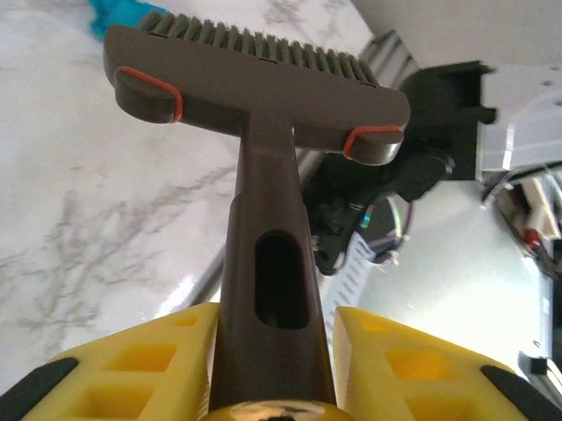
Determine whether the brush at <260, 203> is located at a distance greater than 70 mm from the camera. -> Yes
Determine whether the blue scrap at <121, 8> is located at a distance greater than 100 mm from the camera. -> Yes
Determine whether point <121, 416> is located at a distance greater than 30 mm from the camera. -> Yes
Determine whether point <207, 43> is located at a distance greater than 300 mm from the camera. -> No
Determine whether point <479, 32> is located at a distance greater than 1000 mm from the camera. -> No
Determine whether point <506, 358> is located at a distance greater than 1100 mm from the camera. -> No
